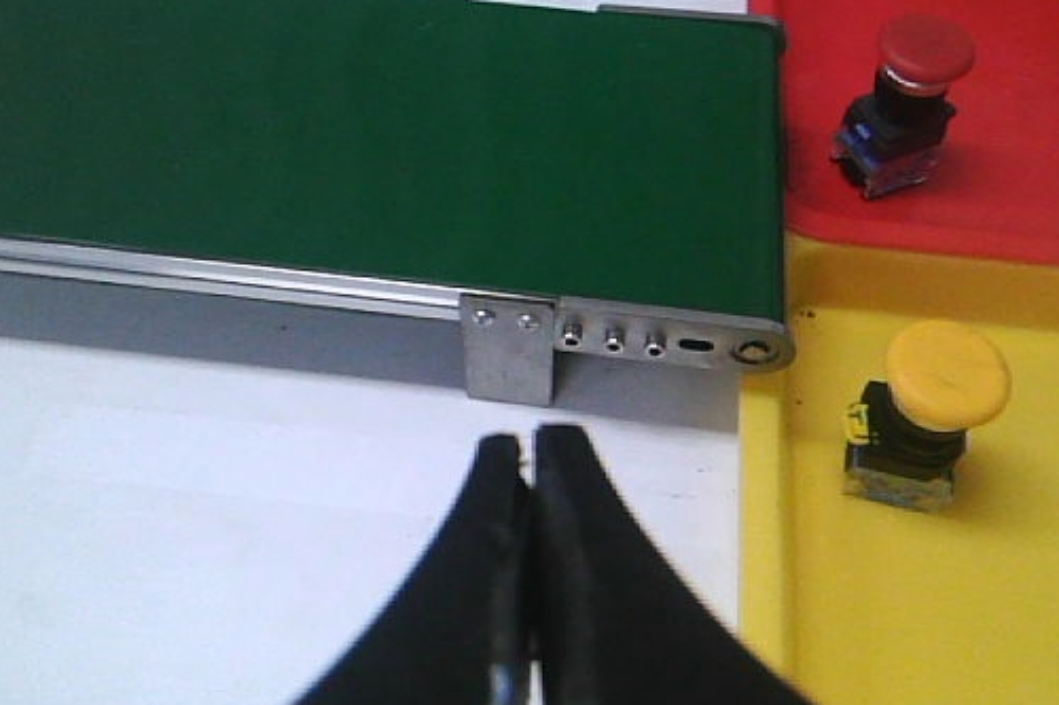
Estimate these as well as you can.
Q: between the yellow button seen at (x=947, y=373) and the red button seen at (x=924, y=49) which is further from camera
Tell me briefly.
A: That's the red button.
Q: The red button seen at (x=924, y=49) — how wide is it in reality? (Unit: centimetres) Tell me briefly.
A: My estimate is 3.4 centimetres.
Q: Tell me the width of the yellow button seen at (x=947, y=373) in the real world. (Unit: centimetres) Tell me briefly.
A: That'd be about 3.6 centimetres.
